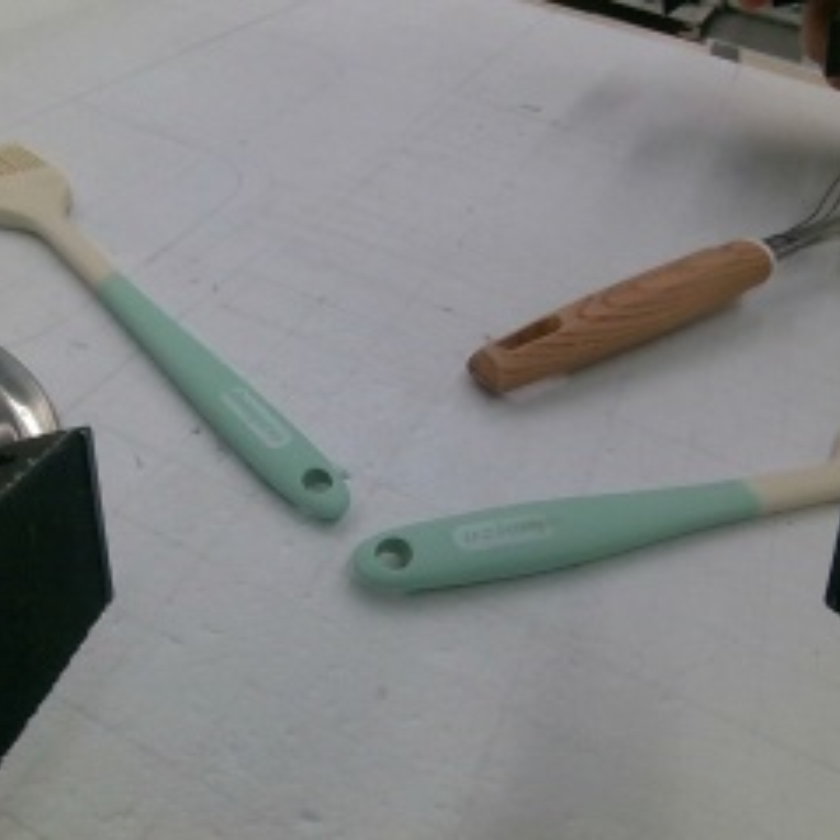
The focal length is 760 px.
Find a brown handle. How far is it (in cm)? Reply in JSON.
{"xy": [684, 288], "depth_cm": 24.3}
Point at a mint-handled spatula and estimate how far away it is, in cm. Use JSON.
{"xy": [8, 183], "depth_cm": 25.7}
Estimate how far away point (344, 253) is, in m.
0.27
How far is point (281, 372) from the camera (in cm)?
21.6
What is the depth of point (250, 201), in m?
0.28
